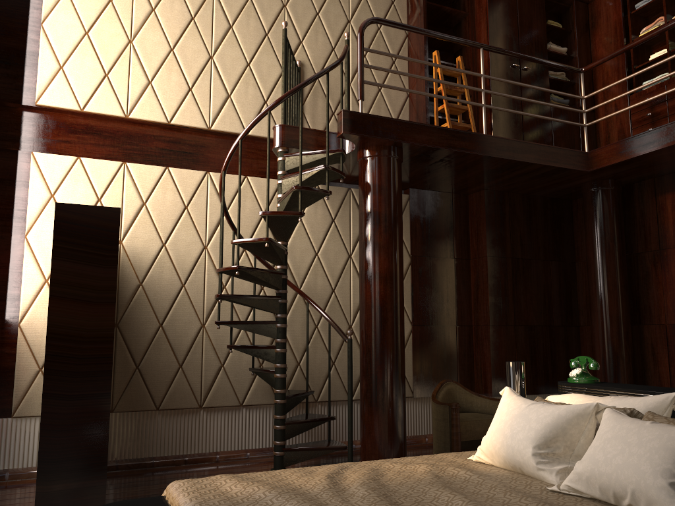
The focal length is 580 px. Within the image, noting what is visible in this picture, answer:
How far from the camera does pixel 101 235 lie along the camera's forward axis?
2.96 meters

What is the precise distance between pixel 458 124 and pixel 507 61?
966 mm

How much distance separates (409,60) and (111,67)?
217 cm

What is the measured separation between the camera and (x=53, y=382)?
2786 mm

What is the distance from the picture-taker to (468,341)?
207 inches

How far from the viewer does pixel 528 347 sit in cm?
523

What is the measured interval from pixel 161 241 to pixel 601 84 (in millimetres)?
4342

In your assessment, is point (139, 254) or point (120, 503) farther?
point (139, 254)

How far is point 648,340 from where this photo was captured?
15.9 feet

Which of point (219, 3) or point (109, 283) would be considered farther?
point (219, 3)

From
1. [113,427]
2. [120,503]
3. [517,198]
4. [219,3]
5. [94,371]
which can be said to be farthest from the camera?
[517,198]

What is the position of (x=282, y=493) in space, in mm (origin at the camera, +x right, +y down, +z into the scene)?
(-176, 770, 1873)

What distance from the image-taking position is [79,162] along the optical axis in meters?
4.10

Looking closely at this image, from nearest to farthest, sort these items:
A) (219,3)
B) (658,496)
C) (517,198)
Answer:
(658,496) < (219,3) < (517,198)

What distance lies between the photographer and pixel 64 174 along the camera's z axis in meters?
4.06

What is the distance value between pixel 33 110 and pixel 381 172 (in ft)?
8.16

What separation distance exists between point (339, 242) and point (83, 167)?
6.62ft

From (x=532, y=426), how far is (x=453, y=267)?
3.24m

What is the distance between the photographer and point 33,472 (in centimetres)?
371

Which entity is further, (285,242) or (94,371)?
(285,242)

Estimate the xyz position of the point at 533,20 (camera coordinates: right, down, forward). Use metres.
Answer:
(1.85, -2.20, 5.53)

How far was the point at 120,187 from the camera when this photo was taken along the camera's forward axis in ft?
13.8

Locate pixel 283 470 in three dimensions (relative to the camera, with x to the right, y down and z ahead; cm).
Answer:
(-21, 84, 225)
